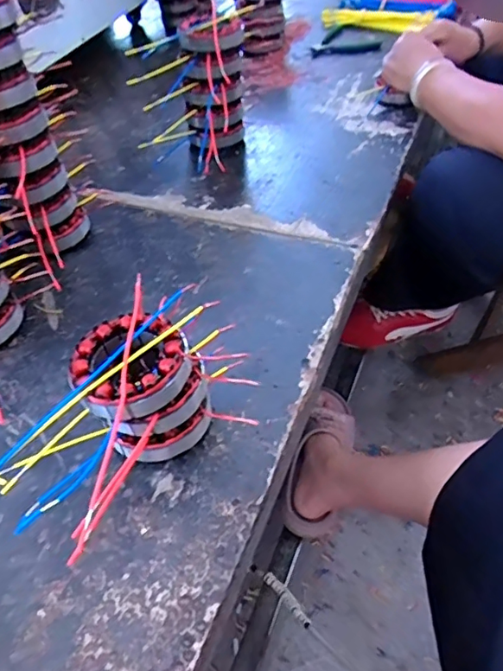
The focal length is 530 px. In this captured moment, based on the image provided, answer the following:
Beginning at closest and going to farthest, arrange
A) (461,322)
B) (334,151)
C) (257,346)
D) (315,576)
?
(257,346)
(334,151)
(315,576)
(461,322)

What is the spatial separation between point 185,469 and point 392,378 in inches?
33.05

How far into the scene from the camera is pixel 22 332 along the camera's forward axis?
547 millimetres

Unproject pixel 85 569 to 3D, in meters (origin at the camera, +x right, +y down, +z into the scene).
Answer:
(-0.117, 0.165, 0.372)

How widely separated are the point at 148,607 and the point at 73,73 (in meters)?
1.038

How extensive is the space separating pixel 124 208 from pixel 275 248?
0.696 feet

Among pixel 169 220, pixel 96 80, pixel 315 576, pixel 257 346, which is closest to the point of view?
pixel 257 346

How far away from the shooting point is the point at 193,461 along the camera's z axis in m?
0.427

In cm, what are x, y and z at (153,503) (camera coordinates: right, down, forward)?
(-7.5, 12.8, 40.3)

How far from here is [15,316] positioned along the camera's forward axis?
54.4 centimetres

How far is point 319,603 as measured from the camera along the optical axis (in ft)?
2.786

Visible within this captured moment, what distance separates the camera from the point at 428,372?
112.6 cm

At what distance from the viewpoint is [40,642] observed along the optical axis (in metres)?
0.342

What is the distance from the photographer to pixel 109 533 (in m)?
0.391

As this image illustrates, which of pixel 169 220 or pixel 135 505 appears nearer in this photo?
pixel 135 505

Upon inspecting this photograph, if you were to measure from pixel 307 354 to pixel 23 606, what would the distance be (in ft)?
0.978

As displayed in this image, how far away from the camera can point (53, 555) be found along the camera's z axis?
1.249 feet

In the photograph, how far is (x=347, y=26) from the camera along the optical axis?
1.126m

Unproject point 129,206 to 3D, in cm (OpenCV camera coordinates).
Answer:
(-15.9, -16.8, 68.6)

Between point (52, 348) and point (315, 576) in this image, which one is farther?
point (315, 576)

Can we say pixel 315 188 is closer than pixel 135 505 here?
No

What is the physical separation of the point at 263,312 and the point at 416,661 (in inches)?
24.20

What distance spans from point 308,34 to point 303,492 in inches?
36.88
